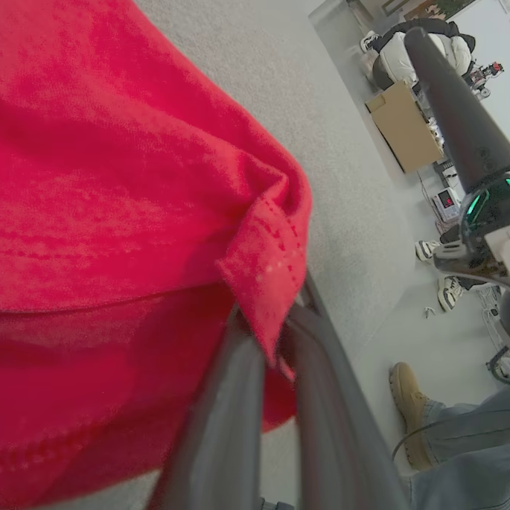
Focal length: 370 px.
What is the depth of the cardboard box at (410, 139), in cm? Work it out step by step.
Actual size ~ 61.3 cm
Edge pixels: (384, 91), (425, 166)
Size in the image = sqrt((425 - 384)**2 + (166 - 91)**2) = 85 px
Distance = focal length * actual size / size in the image = 370 * 61.3 / 85 = 266.8 cm
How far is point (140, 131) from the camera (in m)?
0.116
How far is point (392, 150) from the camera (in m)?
2.665
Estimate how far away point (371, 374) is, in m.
1.052
